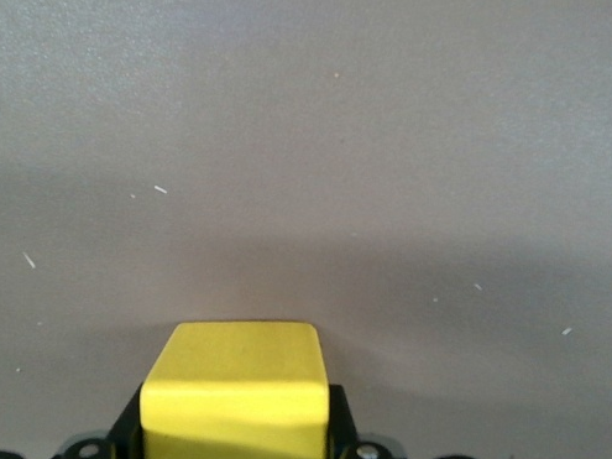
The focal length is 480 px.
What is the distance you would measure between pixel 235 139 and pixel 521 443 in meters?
0.155

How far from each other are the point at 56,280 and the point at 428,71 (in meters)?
0.148

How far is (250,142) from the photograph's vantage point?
0.529ft

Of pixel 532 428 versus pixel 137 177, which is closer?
pixel 137 177

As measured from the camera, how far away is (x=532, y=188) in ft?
0.550

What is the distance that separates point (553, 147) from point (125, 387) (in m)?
0.174

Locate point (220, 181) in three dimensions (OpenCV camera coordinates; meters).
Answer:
(-0.029, -0.016, 0.163)

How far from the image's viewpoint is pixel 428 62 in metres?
0.159

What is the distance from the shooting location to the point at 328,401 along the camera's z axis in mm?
127

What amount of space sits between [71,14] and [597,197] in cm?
18.7

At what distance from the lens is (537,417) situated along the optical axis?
0.596 ft

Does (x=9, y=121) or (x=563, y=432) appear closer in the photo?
(x=9, y=121)

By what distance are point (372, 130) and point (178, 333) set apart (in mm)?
94

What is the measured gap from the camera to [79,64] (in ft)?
0.508

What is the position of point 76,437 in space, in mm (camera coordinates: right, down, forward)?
(-88, 80, 176)

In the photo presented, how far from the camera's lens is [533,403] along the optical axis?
0.593 feet

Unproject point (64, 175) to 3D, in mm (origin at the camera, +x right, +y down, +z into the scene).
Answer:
(-83, -19, 160)

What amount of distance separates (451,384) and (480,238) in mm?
55

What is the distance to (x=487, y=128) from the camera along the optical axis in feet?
0.537

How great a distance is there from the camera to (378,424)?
18.0 cm

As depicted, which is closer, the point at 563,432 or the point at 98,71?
the point at 98,71
